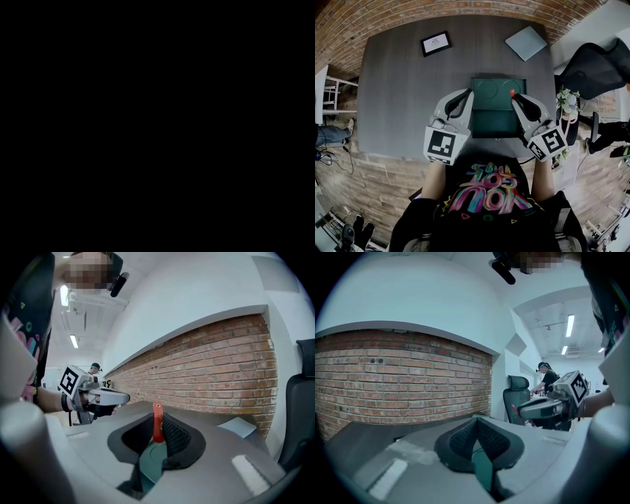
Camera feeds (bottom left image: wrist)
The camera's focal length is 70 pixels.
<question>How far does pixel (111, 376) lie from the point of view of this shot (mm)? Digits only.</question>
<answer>2571</answer>
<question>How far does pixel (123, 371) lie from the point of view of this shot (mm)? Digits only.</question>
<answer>1562</answer>
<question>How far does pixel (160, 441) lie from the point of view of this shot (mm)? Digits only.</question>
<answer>94</answer>
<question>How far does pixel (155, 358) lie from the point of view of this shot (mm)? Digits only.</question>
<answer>848</answer>
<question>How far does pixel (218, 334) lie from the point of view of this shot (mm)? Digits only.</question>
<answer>401</answer>
